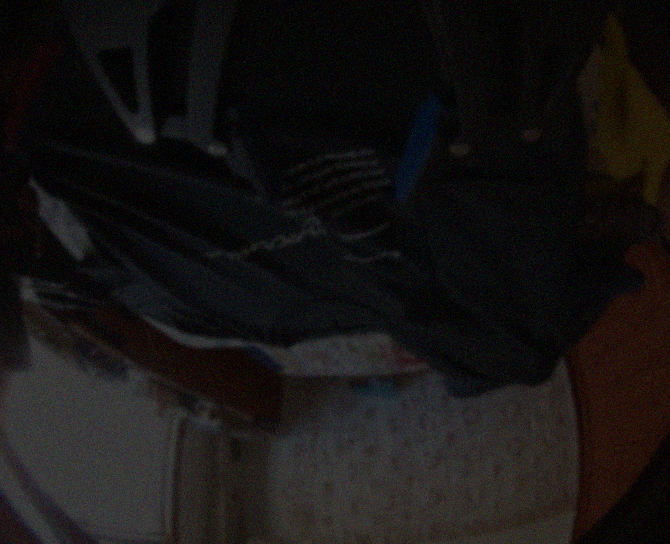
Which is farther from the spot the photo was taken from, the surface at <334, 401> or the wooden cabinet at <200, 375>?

surface at <334, 401>

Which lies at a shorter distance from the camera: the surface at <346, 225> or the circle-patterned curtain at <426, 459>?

surface at <346, 225>

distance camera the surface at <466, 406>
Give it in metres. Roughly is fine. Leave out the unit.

1.5

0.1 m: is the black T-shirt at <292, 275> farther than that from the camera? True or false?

True

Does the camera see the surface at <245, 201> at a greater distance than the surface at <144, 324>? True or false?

False

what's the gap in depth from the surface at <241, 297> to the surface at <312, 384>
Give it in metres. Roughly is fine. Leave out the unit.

1.8

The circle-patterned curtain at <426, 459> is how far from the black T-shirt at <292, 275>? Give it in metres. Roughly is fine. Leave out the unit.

1.9

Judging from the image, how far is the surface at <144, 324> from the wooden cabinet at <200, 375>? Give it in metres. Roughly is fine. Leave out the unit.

0.5

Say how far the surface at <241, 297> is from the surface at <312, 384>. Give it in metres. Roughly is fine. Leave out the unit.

2.0

